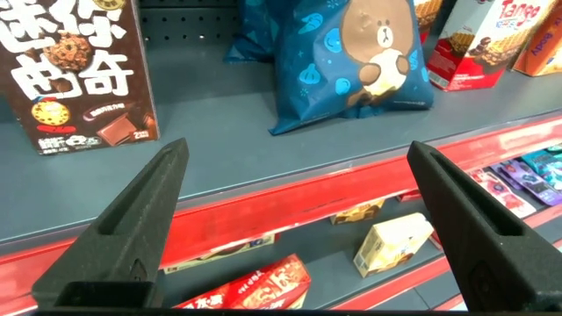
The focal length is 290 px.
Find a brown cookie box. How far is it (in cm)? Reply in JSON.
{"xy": [75, 71], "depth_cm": 19.3}
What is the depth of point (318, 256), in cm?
66.3
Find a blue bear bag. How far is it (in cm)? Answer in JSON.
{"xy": [352, 61], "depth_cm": 26.0}
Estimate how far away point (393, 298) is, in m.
0.679
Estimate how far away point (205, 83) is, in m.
0.346
